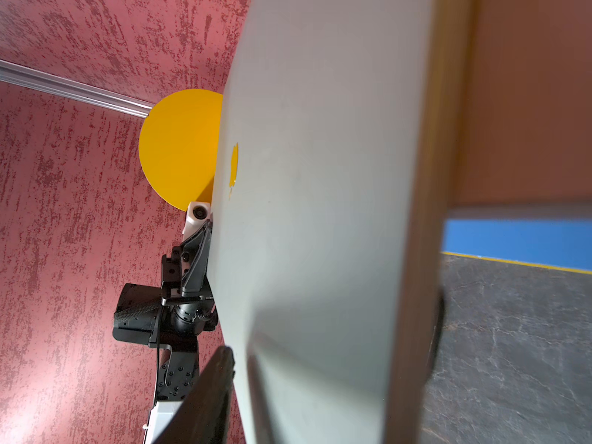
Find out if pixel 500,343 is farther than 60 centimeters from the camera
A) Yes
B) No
B
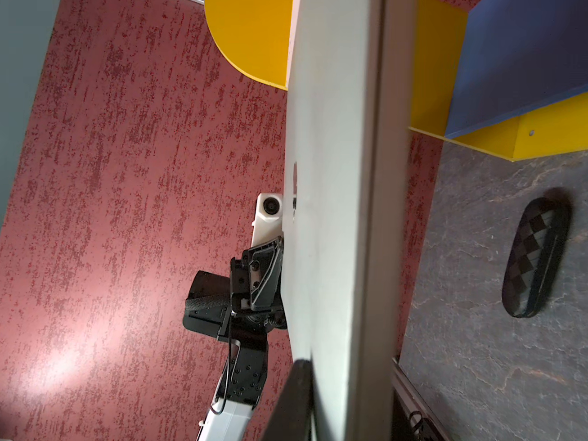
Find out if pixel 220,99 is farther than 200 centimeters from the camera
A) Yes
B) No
B
